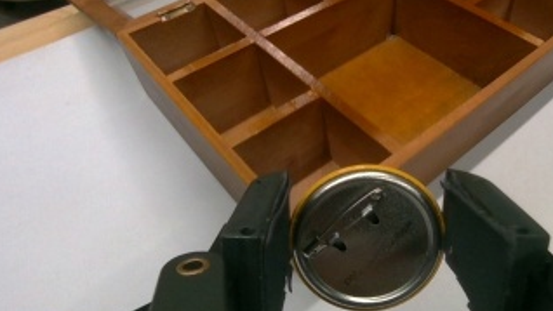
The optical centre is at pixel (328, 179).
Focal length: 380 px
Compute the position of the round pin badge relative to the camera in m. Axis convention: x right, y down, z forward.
[0.009, 0.015, 0.095]
